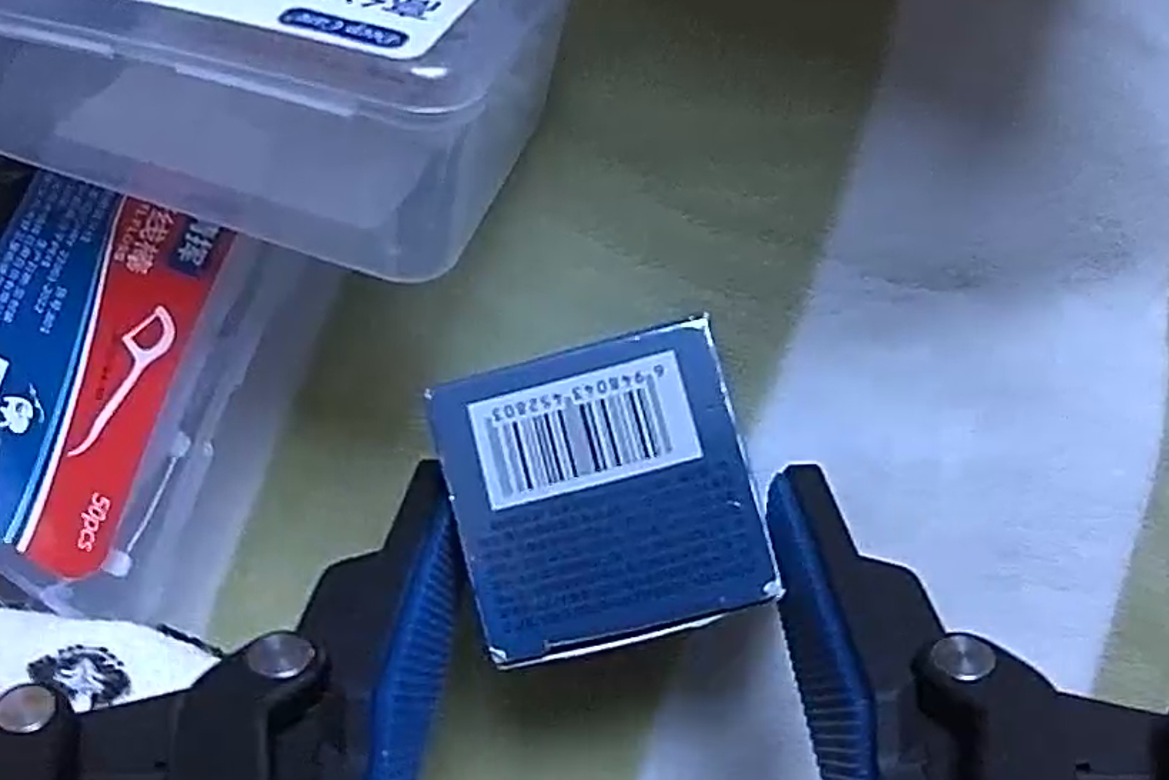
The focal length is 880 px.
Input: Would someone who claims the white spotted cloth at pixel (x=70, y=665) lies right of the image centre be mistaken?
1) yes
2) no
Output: 1
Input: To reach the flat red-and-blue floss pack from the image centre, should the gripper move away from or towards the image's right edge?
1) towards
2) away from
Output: 2
